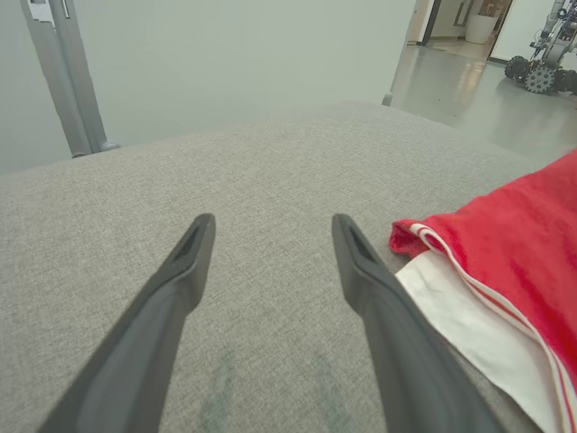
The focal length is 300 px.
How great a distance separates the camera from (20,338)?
0.133 meters

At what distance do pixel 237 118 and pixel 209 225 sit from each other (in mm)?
717

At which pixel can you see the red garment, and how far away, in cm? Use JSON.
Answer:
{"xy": [553, 252], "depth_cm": 20.9}

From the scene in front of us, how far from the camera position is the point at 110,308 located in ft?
0.505

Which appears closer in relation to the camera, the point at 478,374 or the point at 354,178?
the point at 478,374

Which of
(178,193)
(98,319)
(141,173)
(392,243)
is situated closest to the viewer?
(98,319)

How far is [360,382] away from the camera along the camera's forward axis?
149mm

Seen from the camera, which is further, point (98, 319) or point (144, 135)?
point (144, 135)

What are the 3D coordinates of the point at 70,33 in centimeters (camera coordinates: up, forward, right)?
(31.0, 44.1, -36.7)

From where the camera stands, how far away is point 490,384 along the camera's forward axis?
163 millimetres

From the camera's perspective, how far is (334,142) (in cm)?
37.4

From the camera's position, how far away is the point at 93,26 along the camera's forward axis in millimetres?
458

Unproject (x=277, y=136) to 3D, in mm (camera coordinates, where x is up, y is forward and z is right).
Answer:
(105, 377, -15)

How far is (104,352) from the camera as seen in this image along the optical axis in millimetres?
56

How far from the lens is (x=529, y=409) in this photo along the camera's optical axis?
156 mm

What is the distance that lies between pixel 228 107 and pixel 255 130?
1.231ft

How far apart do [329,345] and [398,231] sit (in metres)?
0.099

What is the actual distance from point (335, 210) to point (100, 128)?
0.544 m
